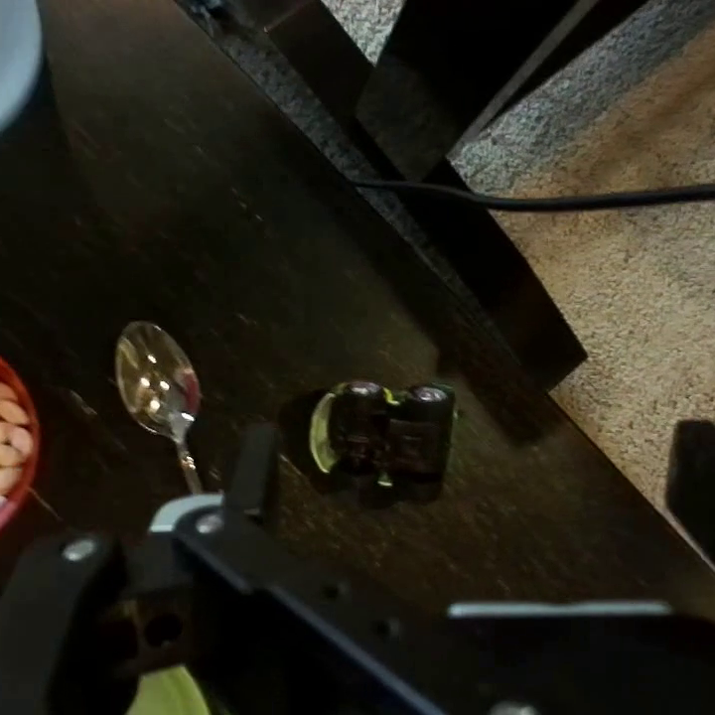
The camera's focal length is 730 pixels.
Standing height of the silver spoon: 2.3 cm.
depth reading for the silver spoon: 41.6 cm.
